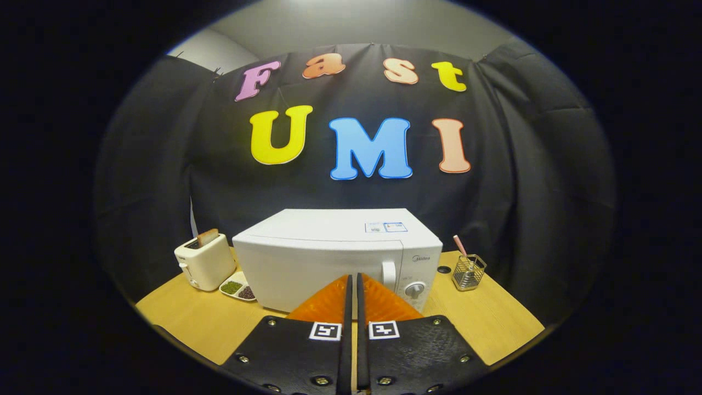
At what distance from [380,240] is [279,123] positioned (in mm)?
733

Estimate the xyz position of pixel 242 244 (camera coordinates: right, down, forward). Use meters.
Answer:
(-0.204, 0.083, 0.269)

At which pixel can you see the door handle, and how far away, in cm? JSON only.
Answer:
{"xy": [389, 275], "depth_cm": 23.8}

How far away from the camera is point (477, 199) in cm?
67.3

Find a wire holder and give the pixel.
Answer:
(469, 271)

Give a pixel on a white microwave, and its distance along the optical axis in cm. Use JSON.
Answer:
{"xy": [329, 258], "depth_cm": 26.0}

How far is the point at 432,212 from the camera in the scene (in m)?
0.710

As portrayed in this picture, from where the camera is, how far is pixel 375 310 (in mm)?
89

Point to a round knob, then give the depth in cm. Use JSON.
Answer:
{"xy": [415, 290], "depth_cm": 26.6}

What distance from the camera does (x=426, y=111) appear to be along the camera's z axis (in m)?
0.654

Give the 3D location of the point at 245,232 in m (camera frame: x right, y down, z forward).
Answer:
(-0.222, 0.064, 0.310)

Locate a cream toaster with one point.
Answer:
(204, 261)

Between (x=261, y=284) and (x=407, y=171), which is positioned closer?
(x=261, y=284)

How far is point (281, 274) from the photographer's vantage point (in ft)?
0.911

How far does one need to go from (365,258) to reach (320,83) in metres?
0.862

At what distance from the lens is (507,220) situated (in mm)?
588

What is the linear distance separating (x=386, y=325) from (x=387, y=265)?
0.191 meters

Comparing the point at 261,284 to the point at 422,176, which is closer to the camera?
the point at 261,284

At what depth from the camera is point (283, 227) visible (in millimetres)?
344

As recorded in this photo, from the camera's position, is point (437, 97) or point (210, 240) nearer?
point (210, 240)

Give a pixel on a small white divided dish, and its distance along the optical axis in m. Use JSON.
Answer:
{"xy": [238, 288], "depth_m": 0.401}

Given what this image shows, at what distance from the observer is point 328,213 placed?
18.52 inches

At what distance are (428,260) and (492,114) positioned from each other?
86.8 centimetres
